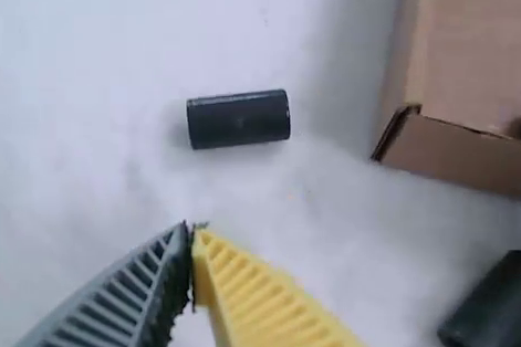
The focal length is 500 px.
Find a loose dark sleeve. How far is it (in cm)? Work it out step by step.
Location: (238, 118)
Endpoints: (188, 125), (288, 114)
Size in the image = √((288 - 188)² + (125 - 114)²) = 101 px
True size ≈ 3.5 cm
Depth = focal length × true size / size in the image = 500 × 3.5 / 101 = 17.3 cm
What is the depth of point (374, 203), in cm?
17.4
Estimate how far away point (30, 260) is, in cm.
17.6
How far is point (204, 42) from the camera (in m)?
0.199
